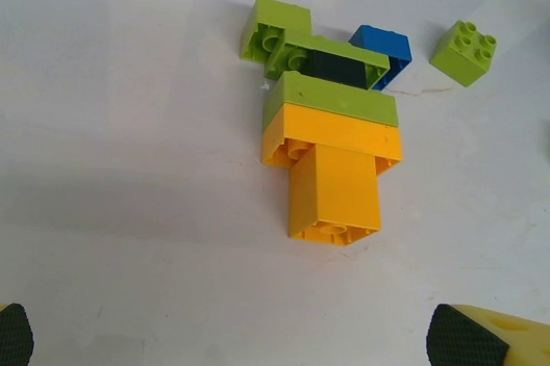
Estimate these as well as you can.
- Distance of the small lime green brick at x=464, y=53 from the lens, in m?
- 0.268 m.
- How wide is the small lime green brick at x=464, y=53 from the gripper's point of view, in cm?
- 3.6 cm.
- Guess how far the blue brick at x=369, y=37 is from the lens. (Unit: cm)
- 23.1 cm.
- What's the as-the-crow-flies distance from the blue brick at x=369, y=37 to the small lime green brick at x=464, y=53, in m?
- 0.085 m.
